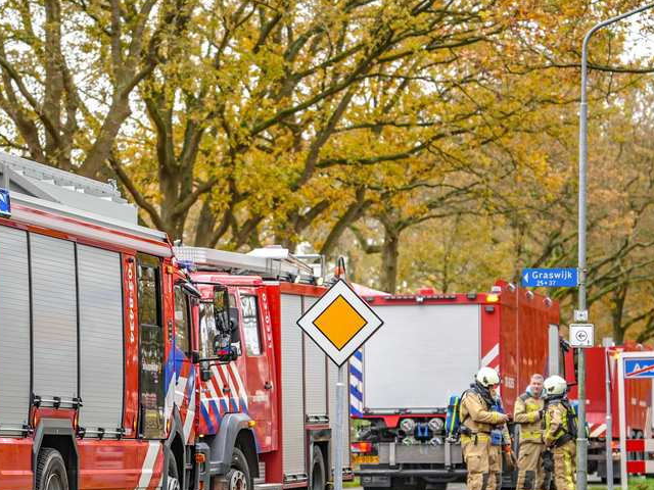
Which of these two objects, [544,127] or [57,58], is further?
[544,127]

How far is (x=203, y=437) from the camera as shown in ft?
68.1

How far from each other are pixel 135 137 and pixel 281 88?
4.02 m

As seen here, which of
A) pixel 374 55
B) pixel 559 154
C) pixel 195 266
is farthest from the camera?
pixel 559 154

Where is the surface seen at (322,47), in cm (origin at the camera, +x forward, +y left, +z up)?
(3369, 9, 373)

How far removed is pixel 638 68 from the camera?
78.1 feet

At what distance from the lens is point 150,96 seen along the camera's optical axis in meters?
31.1

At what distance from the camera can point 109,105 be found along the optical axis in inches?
1169

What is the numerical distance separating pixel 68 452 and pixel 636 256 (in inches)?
1739

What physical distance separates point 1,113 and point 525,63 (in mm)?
9501

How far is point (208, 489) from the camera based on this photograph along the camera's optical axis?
2085 cm

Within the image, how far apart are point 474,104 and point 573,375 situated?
273 inches

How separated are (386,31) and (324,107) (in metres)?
2.87

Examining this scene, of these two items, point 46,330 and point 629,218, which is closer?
point 46,330

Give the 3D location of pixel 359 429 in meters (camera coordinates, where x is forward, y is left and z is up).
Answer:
(29.86, -0.54, -3.11)

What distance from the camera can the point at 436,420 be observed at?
29482mm

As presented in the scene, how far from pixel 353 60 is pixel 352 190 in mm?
4037

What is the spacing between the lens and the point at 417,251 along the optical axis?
5721 cm

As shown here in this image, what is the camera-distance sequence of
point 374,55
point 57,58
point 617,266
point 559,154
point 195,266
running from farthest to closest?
point 617,266 > point 559,154 > point 374,55 > point 57,58 > point 195,266

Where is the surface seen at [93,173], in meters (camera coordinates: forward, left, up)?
(27.55, 3.63, 1.12)

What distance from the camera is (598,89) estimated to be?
31.4 m

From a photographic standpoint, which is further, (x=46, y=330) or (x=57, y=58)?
(x=57, y=58)

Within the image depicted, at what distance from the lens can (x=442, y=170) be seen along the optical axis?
3673 centimetres
